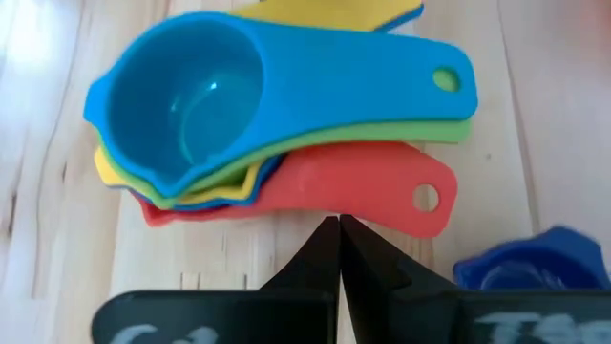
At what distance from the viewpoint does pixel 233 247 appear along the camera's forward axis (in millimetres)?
162

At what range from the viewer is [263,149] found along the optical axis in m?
0.097

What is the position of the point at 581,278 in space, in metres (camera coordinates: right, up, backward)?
(0.102, -0.038, -0.114)

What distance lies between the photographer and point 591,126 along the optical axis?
0.139 metres

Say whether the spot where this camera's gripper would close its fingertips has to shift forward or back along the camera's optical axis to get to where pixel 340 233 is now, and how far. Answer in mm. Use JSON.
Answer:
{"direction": "back", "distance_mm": 20}

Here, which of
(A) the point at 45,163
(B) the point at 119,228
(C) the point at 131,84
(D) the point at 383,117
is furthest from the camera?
(A) the point at 45,163

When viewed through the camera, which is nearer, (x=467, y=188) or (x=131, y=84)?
(x=131, y=84)

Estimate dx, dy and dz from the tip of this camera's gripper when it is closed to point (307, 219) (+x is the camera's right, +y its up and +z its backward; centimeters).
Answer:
(-1.0, -0.3, -4.8)

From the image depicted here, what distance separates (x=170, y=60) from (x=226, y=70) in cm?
2.3

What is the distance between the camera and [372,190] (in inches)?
4.17

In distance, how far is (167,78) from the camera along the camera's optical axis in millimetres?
126

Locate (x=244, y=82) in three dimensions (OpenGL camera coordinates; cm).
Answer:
(-2.5, 3.7, -12.4)

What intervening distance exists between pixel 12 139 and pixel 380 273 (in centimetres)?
26.5

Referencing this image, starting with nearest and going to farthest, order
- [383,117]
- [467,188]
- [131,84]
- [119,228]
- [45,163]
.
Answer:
1. [383,117]
2. [131,84]
3. [467,188]
4. [119,228]
5. [45,163]

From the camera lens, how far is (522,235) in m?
0.136

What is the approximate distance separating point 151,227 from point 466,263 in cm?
16.0

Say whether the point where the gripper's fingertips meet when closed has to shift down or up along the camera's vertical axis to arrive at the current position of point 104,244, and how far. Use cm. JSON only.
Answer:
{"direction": "down", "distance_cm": 2.1}

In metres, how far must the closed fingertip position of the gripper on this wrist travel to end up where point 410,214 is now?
0.026

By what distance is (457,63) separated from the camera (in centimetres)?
10.5

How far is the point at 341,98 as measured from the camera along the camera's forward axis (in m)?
0.098

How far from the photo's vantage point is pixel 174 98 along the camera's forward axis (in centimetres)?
12.9

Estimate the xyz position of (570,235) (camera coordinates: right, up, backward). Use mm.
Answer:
(97, -22, -113)

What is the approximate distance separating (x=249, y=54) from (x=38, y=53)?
8.19 inches

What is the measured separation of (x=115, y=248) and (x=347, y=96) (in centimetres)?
16.1

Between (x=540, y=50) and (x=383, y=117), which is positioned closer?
(x=383, y=117)

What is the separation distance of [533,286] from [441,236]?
0.038 m

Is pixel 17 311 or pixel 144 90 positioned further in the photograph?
pixel 17 311
